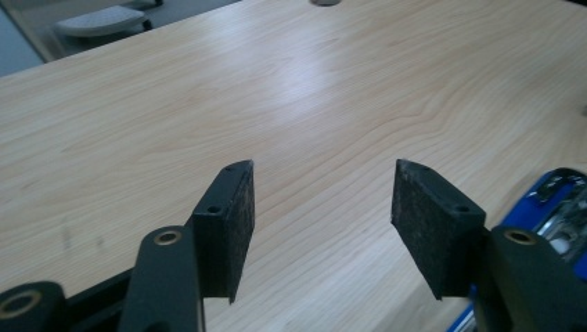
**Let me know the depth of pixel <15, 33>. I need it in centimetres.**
Pixel <15, 33> sits about 102.4 cm away.

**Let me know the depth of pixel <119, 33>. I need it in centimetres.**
Pixel <119, 33> sits about 159.1 cm away.

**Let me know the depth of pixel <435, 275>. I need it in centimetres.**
Pixel <435, 275> sits about 7.8 cm away.

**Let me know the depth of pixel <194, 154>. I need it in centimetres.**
Pixel <194, 154> sits about 26.6 cm away.

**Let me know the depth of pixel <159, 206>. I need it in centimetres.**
Pixel <159, 206> sits about 23.2 cm away.

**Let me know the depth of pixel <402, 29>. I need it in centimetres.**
Pixel <402, 29> sits about 39.0 cm away.

